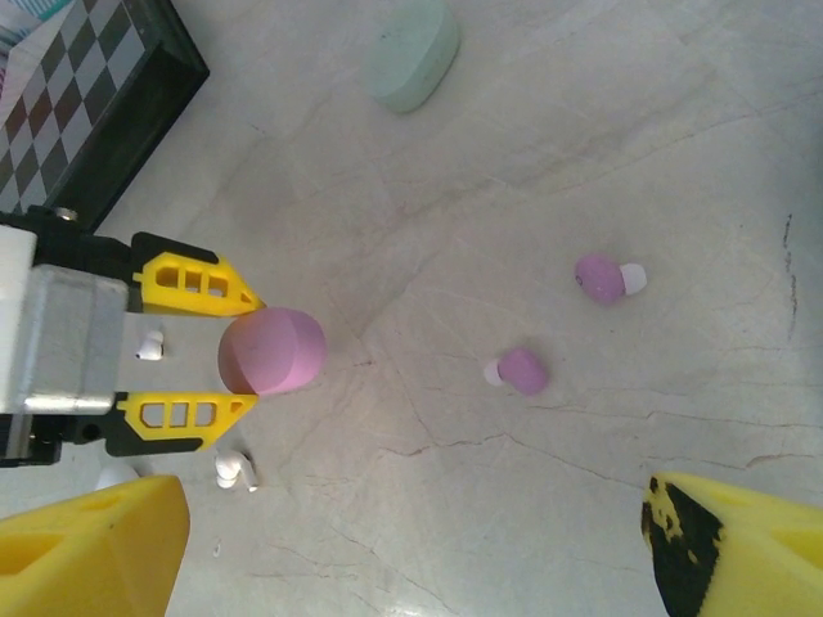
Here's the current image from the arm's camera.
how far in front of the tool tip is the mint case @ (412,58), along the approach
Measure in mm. Ignoring sideways offset, the mint case is ahead of the fingertips along the tool axis by 220 mm.
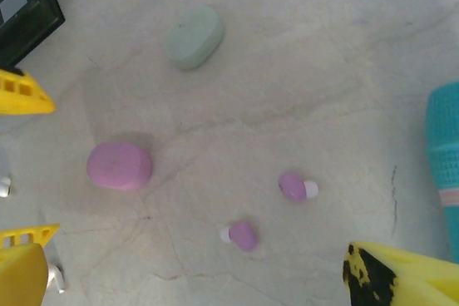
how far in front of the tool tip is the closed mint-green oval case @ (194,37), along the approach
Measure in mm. Ignoring sideways offset, the closed mint-green oval case is ahead of the fingertips along the tool axis by 231 mm.
